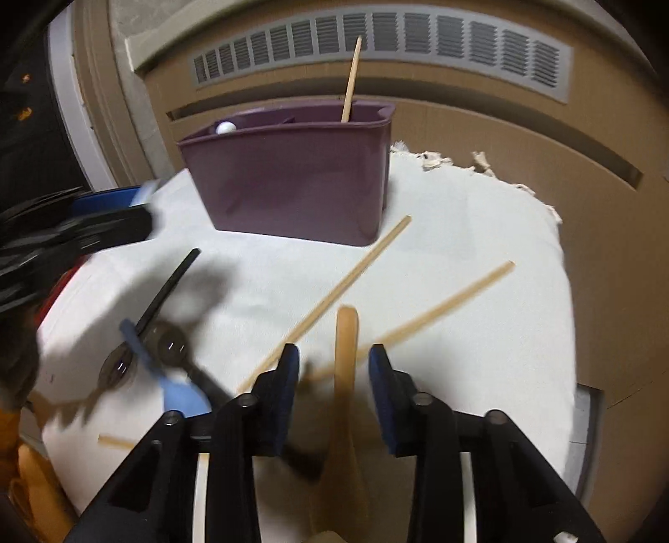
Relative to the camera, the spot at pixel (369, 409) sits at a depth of 0.137 meters.
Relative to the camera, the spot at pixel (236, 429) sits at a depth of 0.063 meters.
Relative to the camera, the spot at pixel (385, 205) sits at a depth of 0.251 meters.
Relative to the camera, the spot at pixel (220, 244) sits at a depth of 0.241 meters.
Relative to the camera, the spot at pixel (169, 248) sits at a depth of 0.250 meters.
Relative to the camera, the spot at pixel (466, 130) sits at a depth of 0.243 meters.
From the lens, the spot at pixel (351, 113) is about 0.190 meters away.
